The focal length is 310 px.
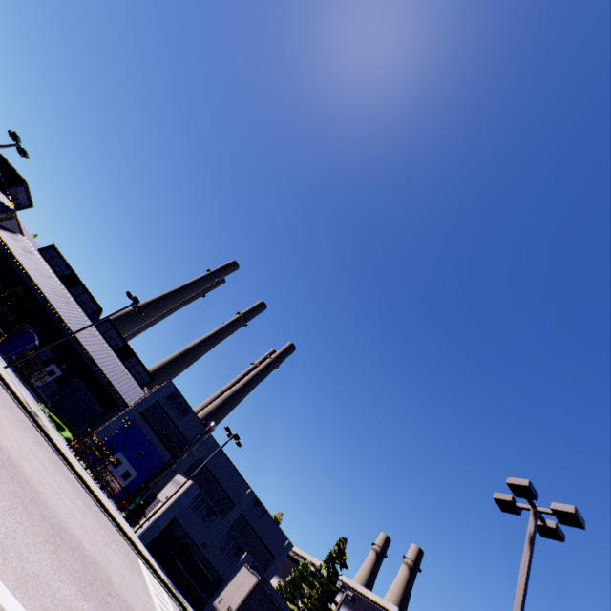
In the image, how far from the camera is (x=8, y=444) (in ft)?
35.6

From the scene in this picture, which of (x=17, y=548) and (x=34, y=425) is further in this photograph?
(x=34, y=425)

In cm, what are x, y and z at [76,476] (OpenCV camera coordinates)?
(-1415, 1061, 1891)

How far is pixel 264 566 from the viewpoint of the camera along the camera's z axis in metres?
34.8

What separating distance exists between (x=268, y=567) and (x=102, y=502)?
2498 cm

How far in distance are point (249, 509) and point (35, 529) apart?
33.1 m

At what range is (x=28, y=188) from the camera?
3522cm

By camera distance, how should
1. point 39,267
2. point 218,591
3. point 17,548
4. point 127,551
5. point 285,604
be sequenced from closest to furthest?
point 17,548, point 127,551, point 218,591, point 285,604, point 39,267

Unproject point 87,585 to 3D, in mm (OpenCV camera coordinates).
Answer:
(-5885, 7560, 8242)

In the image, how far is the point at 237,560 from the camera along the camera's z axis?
26.3 meters

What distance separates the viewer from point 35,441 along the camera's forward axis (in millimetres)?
15641

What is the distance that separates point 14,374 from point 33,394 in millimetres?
3988

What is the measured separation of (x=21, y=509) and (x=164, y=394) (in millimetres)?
28066

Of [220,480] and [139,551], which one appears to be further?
[220,480]

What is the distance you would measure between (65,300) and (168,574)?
100 ft

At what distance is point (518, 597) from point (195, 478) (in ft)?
107

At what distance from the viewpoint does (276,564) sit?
3516 centimetres

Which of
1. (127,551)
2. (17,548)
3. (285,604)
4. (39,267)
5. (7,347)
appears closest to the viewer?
(17,548)

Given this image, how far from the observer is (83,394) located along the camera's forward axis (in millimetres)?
36219

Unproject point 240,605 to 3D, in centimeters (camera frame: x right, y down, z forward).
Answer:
(-408, 1875, 1908)

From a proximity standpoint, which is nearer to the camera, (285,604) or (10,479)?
(10,479)

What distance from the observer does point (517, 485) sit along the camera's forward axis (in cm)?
1016

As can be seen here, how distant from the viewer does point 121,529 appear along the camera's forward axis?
63.6 feet
